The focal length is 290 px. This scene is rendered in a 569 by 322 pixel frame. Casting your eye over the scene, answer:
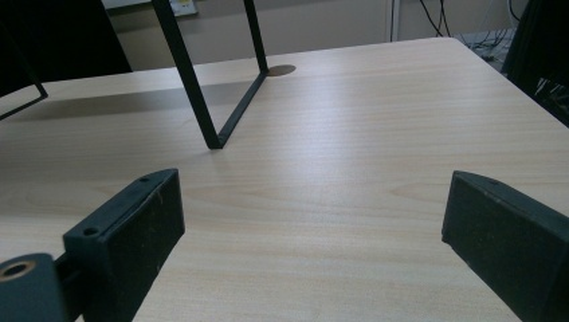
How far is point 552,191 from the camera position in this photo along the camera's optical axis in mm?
144

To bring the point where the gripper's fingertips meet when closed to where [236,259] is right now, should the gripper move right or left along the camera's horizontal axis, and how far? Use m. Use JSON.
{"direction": "left", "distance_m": 0.031}

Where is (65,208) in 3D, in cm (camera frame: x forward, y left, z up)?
(19.0, 14.3, -3.0)

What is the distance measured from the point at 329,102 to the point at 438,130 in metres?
0.10

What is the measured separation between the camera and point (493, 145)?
0.18 metres

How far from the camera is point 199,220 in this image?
16.3cm

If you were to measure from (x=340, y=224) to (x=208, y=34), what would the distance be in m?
1.54

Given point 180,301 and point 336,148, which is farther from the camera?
point 336,148

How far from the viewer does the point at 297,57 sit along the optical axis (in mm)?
401

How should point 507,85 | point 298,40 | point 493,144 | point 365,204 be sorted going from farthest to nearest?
point 298,40, point 507,85, point 493,144, point 365,204

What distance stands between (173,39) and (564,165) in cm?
23.2

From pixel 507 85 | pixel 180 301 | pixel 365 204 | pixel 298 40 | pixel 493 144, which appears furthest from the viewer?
pixel 298 40

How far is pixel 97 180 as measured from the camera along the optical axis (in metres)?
0.21

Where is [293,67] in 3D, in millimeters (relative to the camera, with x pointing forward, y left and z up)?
(363, -13, 118)

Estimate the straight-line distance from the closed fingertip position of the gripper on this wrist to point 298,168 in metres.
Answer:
0.08

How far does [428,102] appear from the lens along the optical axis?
0.782 ft

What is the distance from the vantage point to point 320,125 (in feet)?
0.77

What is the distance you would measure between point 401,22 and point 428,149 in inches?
52.84

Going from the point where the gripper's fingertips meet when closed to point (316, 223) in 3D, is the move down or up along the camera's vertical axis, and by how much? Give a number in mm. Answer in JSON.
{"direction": "down", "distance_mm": 23}

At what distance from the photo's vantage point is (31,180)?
0.746 feet

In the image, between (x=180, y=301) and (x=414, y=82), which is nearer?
(x=180, y=301)

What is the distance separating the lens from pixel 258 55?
0.34m

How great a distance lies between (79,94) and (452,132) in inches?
17.83

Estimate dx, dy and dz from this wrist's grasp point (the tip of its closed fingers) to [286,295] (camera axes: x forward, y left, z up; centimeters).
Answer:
(0.7, 0.8, -4.6)

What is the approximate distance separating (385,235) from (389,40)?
1.41 m

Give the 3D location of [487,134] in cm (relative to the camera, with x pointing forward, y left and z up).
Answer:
(19.1, -13.5, 1.8)

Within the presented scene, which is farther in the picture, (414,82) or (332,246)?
(414,82)
